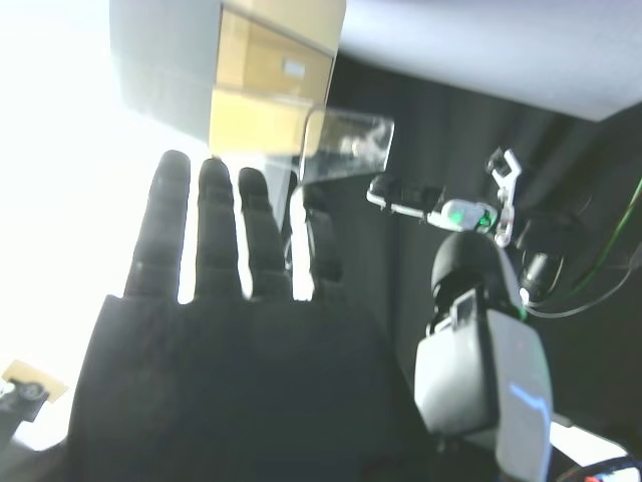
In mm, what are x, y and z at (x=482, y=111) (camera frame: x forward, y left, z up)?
(796, -406, 375)

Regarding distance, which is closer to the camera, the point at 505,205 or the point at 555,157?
the point at 505,205

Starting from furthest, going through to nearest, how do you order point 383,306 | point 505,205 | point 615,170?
point 383,306 → point 615,170 → point 505,205

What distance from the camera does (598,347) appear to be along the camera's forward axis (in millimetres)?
832

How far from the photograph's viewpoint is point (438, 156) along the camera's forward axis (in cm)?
88.1

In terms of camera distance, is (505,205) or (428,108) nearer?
(505,205)

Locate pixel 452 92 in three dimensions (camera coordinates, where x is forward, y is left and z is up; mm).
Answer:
(819, -341, 434)

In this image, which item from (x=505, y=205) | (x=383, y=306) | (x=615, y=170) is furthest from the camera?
(x=383, y=306)

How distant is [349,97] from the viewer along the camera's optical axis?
3.067 feet

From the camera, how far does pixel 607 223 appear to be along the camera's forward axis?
74.5 centimetres

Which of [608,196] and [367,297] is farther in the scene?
[367,297]

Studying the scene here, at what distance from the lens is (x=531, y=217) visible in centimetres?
46.7

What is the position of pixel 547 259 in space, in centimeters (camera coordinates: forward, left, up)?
(48.0, -34.6, -0.1)

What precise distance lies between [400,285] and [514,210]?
20.18 inches

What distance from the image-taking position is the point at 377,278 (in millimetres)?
981

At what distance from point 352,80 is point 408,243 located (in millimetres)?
501

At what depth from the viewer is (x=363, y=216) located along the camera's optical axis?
0.97 metres

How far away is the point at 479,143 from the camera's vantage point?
2.690 ft

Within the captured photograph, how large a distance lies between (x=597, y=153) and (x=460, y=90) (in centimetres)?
35.3

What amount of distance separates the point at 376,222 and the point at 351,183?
14.0 cm

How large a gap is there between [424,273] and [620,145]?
0.55 meters

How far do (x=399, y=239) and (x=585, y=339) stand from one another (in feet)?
1.90

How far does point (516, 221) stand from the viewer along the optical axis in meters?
0.47
